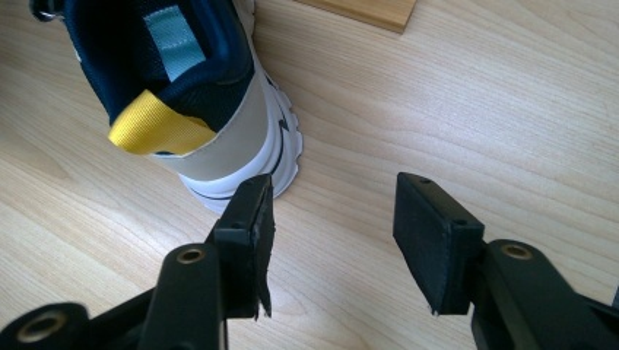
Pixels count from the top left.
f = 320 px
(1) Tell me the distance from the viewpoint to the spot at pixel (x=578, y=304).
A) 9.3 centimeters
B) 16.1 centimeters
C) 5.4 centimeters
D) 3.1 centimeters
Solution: C)
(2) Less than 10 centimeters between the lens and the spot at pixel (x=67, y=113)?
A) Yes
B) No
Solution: B)
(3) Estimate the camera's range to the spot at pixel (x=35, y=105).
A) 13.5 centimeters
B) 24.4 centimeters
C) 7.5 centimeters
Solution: B)
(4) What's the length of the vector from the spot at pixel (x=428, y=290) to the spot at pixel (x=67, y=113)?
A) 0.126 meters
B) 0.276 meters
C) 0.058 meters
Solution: B)
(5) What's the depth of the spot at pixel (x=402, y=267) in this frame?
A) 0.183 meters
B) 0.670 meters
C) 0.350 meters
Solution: A)
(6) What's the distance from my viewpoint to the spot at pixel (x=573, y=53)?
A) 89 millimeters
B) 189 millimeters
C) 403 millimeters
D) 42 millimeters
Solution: B)
